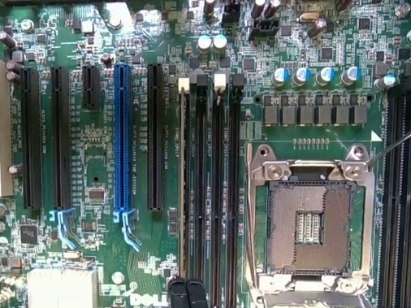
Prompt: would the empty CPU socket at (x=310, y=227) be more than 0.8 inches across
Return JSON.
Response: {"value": true}

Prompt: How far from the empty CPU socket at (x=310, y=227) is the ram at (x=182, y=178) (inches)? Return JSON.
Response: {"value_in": 3.5}

